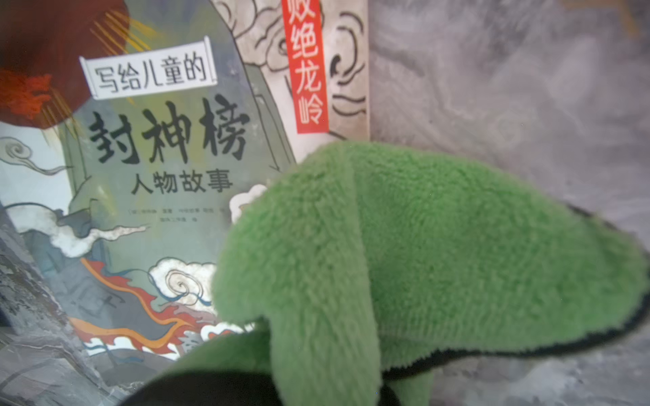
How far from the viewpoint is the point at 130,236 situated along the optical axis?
4.55 inches

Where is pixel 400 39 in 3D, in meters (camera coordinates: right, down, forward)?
(0.025, -0.048, 0.073)

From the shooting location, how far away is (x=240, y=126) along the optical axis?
8.4cm

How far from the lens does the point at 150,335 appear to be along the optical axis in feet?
0.479

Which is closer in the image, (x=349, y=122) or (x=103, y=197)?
(x=349, y=122)

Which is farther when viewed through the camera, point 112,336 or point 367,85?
point 112,336

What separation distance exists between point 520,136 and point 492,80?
0.063 feet

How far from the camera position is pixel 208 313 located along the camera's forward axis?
12.7 cm

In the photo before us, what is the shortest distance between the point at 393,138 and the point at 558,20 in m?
0.052

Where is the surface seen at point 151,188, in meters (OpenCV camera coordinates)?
(-0.078, -0.005, 0.102)

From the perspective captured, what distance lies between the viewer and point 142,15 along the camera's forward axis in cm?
8.3

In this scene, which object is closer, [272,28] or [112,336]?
[272,28]

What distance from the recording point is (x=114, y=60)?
8.7 cm

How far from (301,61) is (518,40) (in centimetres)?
6.5

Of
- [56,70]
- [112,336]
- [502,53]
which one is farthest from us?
[112,336]

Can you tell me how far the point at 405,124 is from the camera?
3.14 inches

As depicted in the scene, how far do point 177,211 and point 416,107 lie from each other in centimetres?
10.7

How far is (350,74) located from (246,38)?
0.036m

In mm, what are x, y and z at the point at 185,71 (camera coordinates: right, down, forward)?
(-50, -44, 82)

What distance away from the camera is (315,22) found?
7.4cm

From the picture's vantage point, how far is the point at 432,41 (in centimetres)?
7.2

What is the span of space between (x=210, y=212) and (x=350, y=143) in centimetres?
7.1

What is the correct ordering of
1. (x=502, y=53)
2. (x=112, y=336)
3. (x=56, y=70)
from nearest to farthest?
(x=502, y=53)
(x=56, y=70)
(x=112, y=336)
